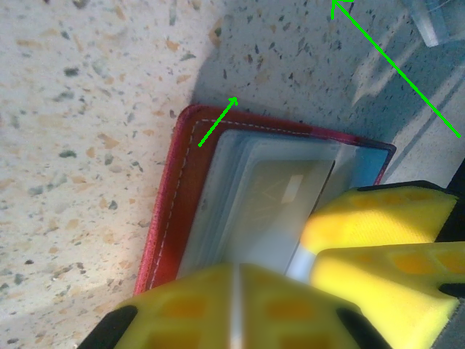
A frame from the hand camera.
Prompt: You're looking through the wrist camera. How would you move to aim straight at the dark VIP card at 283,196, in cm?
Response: Right: 1.6 centimetres, then up: 2.1 centimetres.

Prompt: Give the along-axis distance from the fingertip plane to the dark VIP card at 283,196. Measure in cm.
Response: Roughly 1.8 centimetres.

